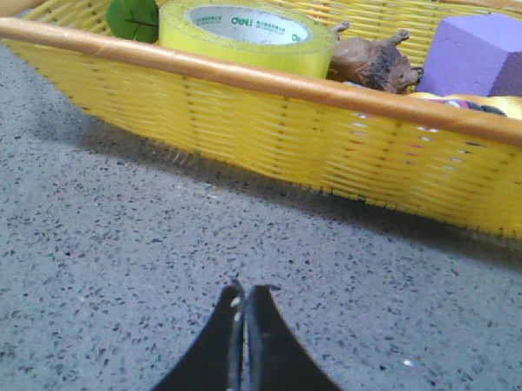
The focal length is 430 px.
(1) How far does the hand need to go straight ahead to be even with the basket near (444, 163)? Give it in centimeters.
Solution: 6.8 cm
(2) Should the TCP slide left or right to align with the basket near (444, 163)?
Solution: right
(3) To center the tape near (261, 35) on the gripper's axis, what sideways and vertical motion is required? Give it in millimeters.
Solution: right: 14 mm, up: 74 mm
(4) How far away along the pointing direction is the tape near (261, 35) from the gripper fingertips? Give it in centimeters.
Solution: 22.9 cm
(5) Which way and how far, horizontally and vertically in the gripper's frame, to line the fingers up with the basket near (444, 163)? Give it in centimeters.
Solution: right: 8.0 cm, up: 2.4 cm
